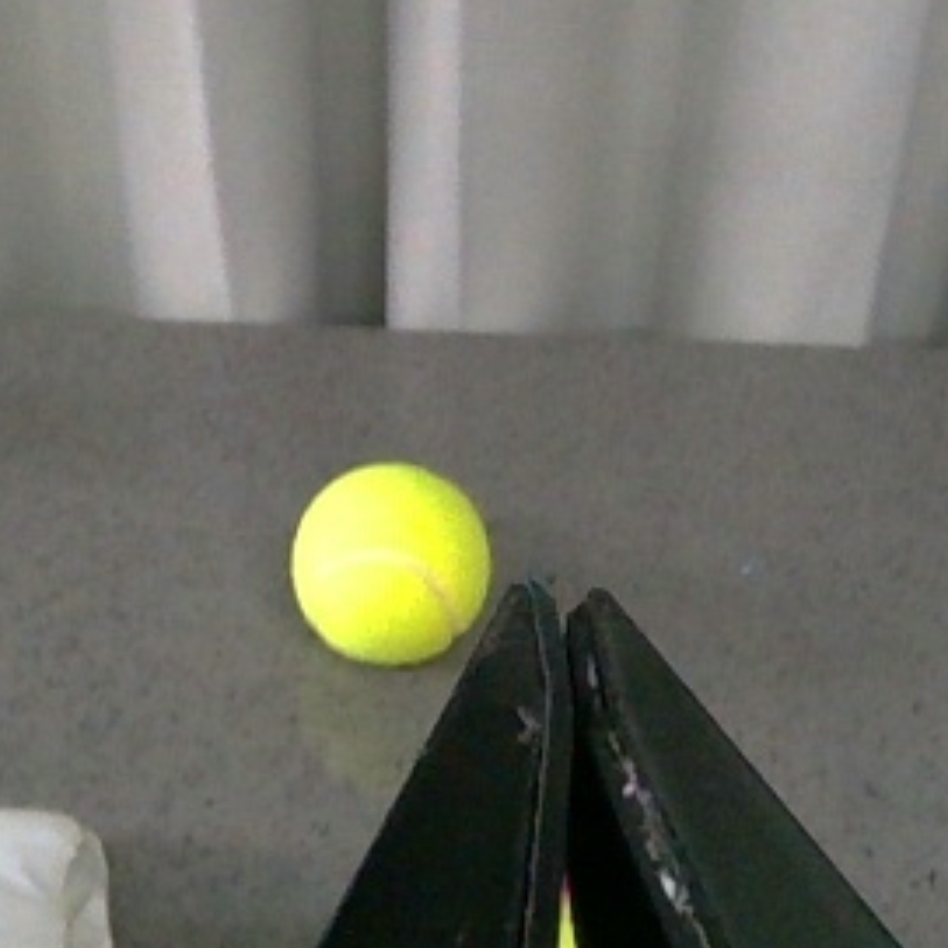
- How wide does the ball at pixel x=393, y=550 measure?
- ~6.6 centimeters
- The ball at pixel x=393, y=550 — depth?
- ~45.6 centimeters
